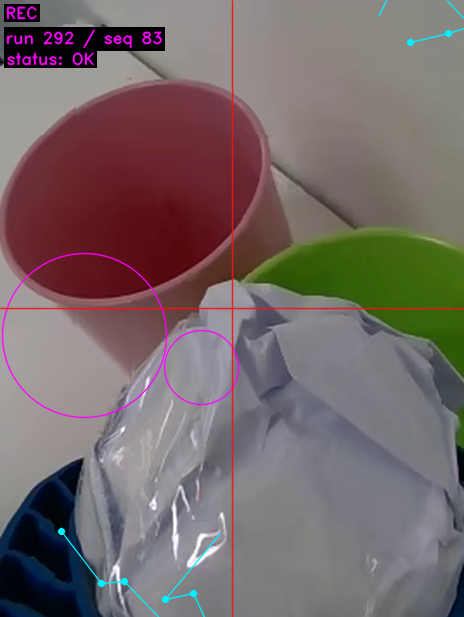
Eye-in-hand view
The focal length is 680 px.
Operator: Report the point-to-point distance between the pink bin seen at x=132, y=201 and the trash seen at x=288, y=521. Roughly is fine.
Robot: 0.44 metres
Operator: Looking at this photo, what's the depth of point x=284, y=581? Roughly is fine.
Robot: 0.09 metres
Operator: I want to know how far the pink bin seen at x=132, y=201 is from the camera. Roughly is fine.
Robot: 0.51 metres
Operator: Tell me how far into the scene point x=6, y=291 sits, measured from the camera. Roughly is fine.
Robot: 0.68 metres
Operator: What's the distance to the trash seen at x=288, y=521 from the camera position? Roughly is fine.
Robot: 0.10 metres
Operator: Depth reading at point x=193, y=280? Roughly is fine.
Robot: 0.35 metres
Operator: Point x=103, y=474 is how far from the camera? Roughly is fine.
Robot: 0.11 metres
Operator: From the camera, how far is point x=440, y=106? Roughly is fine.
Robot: 0.39 metres
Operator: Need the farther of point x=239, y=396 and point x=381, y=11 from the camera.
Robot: point x=381, y=11
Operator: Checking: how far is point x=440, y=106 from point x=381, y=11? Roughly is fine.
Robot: 0.07 metres
